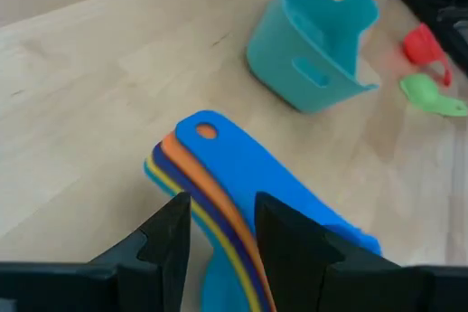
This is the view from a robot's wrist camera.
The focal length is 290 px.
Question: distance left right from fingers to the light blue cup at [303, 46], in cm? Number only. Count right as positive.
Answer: 6.6

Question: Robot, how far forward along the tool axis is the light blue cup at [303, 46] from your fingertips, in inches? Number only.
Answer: 4.8

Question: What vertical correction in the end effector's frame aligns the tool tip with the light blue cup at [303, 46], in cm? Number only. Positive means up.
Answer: 5.5

